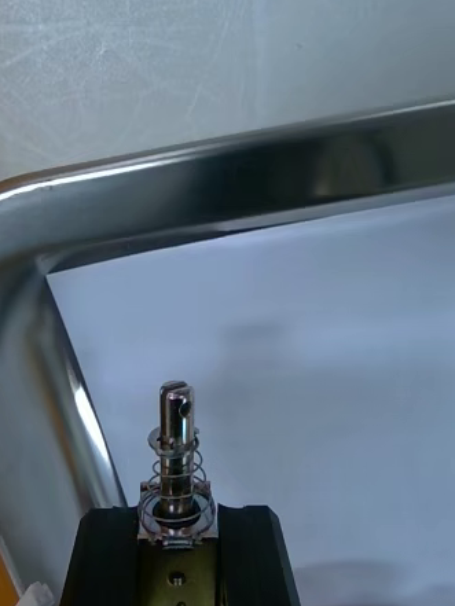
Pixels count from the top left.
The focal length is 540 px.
Prompt: what's the real distance the spot at pixel 232,142 to the spot at pixel 404,259
Response: 0.051m

Prompt: how about the spot at pixel 254,173, is it farther than 0.2m from the camera
Yes or no?
Response: no

Prompt: So which is further, the spot at pixel 404,259 or the spot at pixel 232,142?
Response: the spot at pixel 404,259

Prompt: Depth estimate for the spot at pixel 307,99, please.
Response: 0.102m

Prompt: Estimate depth: the spot at pixel 303,179.
Response: 0.084m

Prompt: What is the distance between the camera and the spot at pixel 349,25?
Response: 0.097m

Prompt: Depth estimate for the spot at pixel 303,155, please.
Response: 0.082m

Prompt: Based on this photo, what's the distance between the spot at pixel 349,25 and the spot at pixel 254,173?
Response: 0.039m

